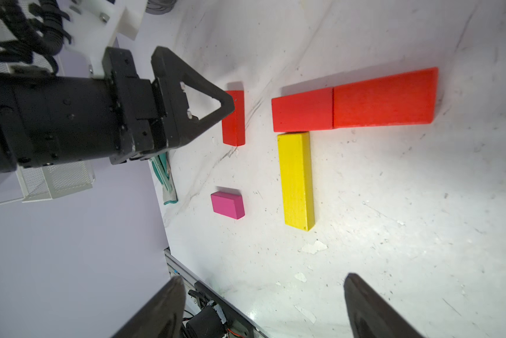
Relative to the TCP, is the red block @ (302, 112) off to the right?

yes

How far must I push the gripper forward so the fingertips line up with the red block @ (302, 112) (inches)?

4.3 inches or so.

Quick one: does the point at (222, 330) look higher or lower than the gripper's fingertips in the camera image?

In the camera image, the point at (222, 330) appears lower than the gripper's fingertips.

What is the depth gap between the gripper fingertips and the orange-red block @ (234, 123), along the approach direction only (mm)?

Roughly 172 millimetres ahead of the tips.

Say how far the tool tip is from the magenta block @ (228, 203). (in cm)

The gap is 19.3 centimetres.

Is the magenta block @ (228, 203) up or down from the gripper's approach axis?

In the end effector's frame, pointing straight at the magenta block @ (228, 203) requires the gripper to move down.

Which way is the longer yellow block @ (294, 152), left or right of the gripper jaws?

Right!

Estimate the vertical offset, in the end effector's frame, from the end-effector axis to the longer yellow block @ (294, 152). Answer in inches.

Move the gripper 0.8 inches up.

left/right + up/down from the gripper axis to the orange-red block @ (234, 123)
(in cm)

Go 3.6 centimetres to the left and 3.2 centimetres up.

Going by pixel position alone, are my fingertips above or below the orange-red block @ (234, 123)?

In the photo, the fingertips are below the orange-red block @ (234, 123).

